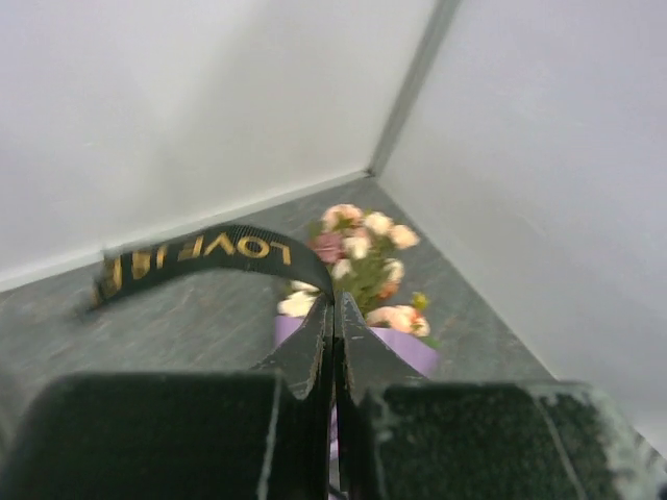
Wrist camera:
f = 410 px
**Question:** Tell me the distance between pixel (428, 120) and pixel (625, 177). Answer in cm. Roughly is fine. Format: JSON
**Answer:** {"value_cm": 37}

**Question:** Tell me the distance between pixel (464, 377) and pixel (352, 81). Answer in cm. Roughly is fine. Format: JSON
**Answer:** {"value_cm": 55}

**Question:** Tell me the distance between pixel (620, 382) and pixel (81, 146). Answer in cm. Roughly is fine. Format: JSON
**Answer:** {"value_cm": 91}

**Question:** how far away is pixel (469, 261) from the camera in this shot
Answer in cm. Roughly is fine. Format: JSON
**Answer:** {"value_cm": 85}

